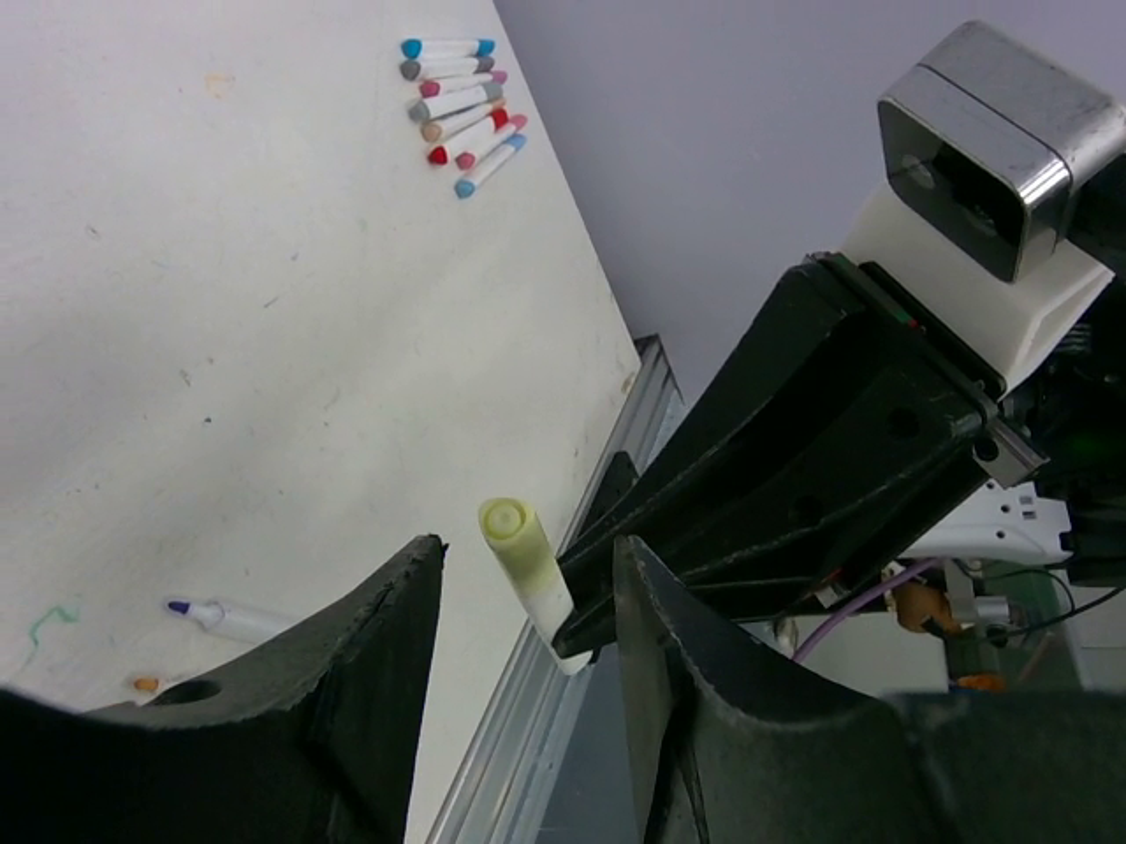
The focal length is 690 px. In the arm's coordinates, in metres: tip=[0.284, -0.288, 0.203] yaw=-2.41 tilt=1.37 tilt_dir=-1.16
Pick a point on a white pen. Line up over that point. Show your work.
White pen: pixel (236, 623)
Spot straight below the gripper: (526, 541)
Error right in the picture ~ 0.064 m (measured parallel to the ground, though from here the point appears left of the landing spot)
Error up in the picture ~ -0.006 m
Picture right, in the arm's axes = (cos(yaw), sin(yaw)) = (cos(-2.41), sin(-2.41)) = (-0.744, -0.668)
Picture up, in the arm's axes = (-sin(yaw), cos(yaw)) = (0.668, -0.744)
Move = error right * picture right + error up * picture up = 0.064 * (-0.744, -0.668) + (-0.006) * (0.668, -0.744) = (-0.052, -0.038) m
Goal = tip + move = (0.284, -0.288) + (-0.052, -0.038) = (0.232, -0.326) m
Distance to move = sqrt((-0.052)**2 + (-0.038)**2) = 0.064 m
Lined up before moving (within 0.02 m)? 0.064 >= 0.02, so no
